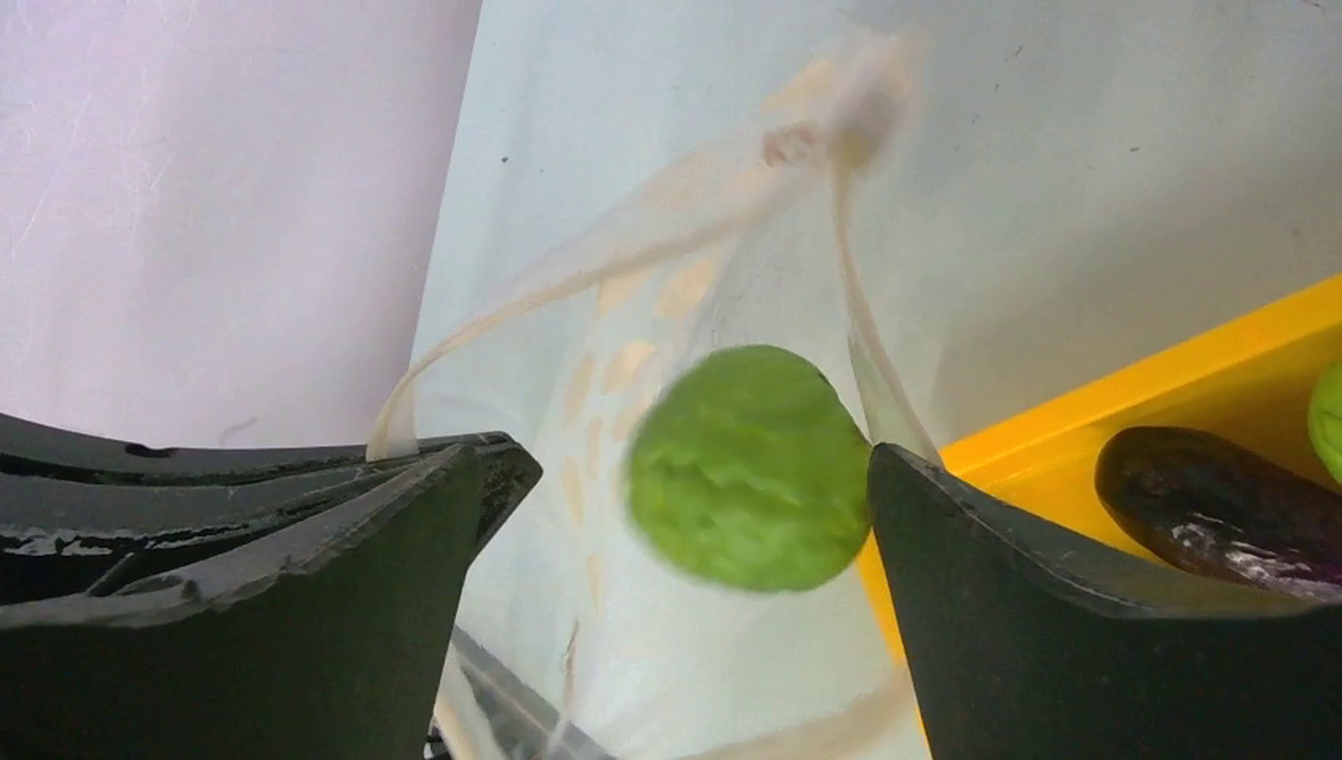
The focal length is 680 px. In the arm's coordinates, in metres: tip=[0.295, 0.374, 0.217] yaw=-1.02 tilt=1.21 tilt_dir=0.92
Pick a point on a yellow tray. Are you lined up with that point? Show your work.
Yellow tray: at (1110, 388)
Going straight down, the gripper lands at: (681, 461)
Offset right in the picture: about 0.059 m
Offset up in the picture: about 0.027 m
Picture right, in the arm's axes = (cos(yaw), sin(yaw)) = (cos(-1.02), sin(-1.02)) = (0.523, -0.852)
Picture up, in the arm's axes = (-sin(yaw), cos(yaw)) = (0.852, 0.523)
Move = offset right * picture right + offset up * picture up = 0.059 * (0.523, -0.852) + 0.027 * (0.852, 0.523) = (0.054, -0.036) m
New position = tip + move = (0.295, 0.374) + (0.054, -0.036) = (0.349, 0.338) m
Length of the move = sqrt(0.054^2 + (-0.036)^2) = 0.065 m
Lined up (within 0.02 m)? 0.065 >= 0.02, so no
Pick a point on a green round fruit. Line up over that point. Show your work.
Green round fruit: at (749, 466)
Going straight down, the gripper lands at: (681, 461)
Offset right in the picture: about 0.015 m
Offset up in the picture: about -0.001 m
Picture right, in the arm's axes = (cos(yaw), sin(yaw)) = (cos(-1.02), sin(-1.02)) = (0.523, -0.852)
Picture up, in the arm's axes = (-sin(yaw), cos(yaw)) = (0.852, 0.523)
Move = offset right * picture right + offset up * picture up = 0.015 * (0.523, -0.852) + (-0.001) * (0.852, 0.523) = (0.007, -0.013) m
New position = tip + move = (0.295, 0.374) + (0.007, -0.013) = (0.302, 0.361) m
Length of the move = sqrt(0.007^2 + (-0.013)^2) = 0.015 m
Lined up already (within 0.02 m)? 0.015 < 0.02, so yes
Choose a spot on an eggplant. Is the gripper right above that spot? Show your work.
Eggplant: at (1219, 515)
Going straight down, the gripper lands at: (681, 461)
Offset right in the picture: about 0.081 m
Offset up in the picture: about -0.012 m
Picture right, in the arm's axes = (cos(yaw), sin(yaw)) = (cos(-1.02), sin(-1.02)) = (0.523, -0.852)
Picture up, in the arm's axes = (-sin(yaw), cos(yaw)) = (0.852, 0.523)
Move = offset right * picture right + offset up * picture up = 0.081 * (0.523, -0.852) + (-0.012) * (0.852, 0.523) = (0.032, -0.075) m
New position = tip + move = (0.295, 0.374) + (0.032, -0.075) = (0.327, 0.299) m
Length of the move = sqrt(0.032^2 + (-0.075)^2) = 0.082 m
Lined up (within 0.02 m)? 0.082 >= 0.02, so no
